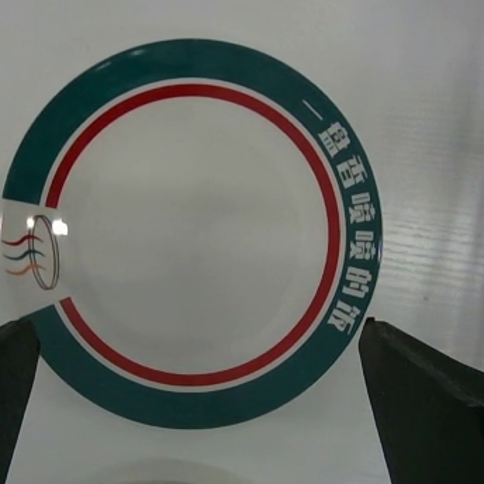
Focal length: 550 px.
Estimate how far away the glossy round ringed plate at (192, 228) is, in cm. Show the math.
True size ≈ 19.7 cm
Edge pixels: (107, 61), (279, 406)
Size in the image = sqrt((279 - 107)^2 + (406 - 61)^2) = 385 px
Distance from the camera = focal length * true size / size in the image = 550 * 19.7 / 385 = 28.1 cm
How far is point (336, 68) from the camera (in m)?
0.28
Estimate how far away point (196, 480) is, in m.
0.30
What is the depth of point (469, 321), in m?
0.27
